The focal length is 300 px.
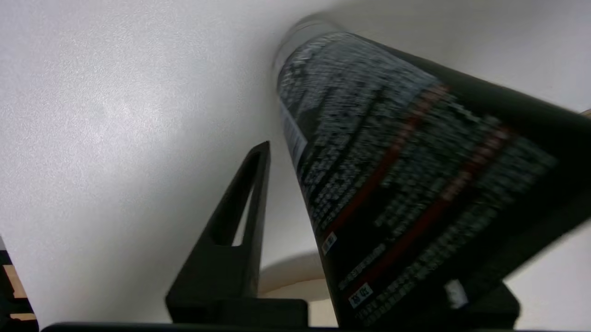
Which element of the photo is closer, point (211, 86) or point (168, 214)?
point (211, 86)

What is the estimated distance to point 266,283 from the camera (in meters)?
0.23

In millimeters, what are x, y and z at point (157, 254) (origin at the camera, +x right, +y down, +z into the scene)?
(-94, 57, 201)

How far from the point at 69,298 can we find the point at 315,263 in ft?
0.56

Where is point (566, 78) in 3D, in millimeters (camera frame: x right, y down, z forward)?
(178, -61, 198)

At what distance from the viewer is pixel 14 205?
0.555ft

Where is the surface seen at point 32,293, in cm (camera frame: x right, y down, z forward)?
(-17.4, 8.1, 19.5)

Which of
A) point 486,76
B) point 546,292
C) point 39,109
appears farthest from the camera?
point 546,292

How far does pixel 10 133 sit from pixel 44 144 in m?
0.01

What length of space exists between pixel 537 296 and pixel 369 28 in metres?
0.34

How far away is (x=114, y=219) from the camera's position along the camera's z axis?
18.4 cm

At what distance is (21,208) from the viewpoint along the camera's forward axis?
171mm

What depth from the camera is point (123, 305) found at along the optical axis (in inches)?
8.42

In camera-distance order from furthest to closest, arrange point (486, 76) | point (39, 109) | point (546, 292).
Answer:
point (546, 292) → point (486, 76) → point (39, 109)

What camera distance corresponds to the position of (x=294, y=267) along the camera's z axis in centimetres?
22.6

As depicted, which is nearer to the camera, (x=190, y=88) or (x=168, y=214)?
(x=190, y=88)

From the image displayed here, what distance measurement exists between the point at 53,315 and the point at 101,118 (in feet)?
0.50

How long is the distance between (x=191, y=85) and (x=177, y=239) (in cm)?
10.2

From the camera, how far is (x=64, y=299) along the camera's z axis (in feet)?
0.66

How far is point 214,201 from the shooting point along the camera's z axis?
0.630 ft

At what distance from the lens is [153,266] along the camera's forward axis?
8.04 inches

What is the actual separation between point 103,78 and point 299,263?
0.559 feet

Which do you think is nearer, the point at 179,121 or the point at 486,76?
the point at 179,121
